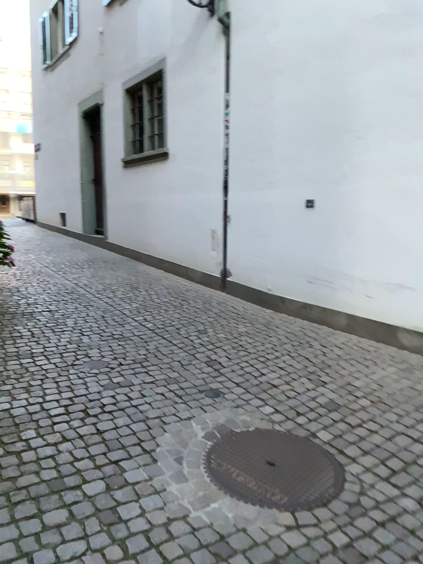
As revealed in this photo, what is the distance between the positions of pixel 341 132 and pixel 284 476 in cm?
319

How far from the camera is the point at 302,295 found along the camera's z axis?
193 inches

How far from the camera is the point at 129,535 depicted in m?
1.89

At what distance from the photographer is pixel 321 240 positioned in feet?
15.2

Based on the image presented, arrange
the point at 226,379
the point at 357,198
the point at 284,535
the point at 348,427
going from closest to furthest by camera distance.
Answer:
the point at 284,535, the point at 348,427, the point at 226,379, the point at 357,198

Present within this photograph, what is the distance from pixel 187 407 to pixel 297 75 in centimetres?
343

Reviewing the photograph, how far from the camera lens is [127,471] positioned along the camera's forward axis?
231cm

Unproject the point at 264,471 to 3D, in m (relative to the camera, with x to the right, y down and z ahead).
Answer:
(0.28, 1.00, 2.40)

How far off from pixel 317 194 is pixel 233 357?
1862 mm

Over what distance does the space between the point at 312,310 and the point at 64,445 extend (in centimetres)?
299

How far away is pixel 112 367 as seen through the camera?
3.58m

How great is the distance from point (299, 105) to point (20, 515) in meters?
4.19

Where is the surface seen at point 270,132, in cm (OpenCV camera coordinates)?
(64, -153, 498)

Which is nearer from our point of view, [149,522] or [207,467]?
[149,522]

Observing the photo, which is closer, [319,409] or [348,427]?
[348,427]

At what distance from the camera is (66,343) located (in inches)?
160

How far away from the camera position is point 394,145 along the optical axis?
12.9 ft

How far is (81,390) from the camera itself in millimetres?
3162

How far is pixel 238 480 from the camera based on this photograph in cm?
231

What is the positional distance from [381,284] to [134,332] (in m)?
2.31

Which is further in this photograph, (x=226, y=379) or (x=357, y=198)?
(x=357, y=198)

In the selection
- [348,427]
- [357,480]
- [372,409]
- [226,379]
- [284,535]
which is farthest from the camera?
[226,379]

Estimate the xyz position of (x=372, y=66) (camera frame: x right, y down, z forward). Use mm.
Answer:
(1398, -1813, 4043)
